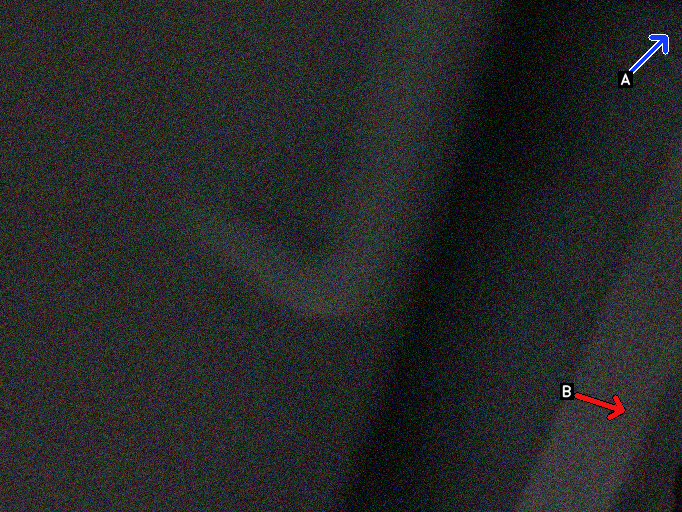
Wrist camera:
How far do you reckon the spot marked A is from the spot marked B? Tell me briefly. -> Around 7 cm.
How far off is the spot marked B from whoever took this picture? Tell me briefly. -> Somewhere near 11 cm.
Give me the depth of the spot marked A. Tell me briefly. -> About 15 cm from the camera.
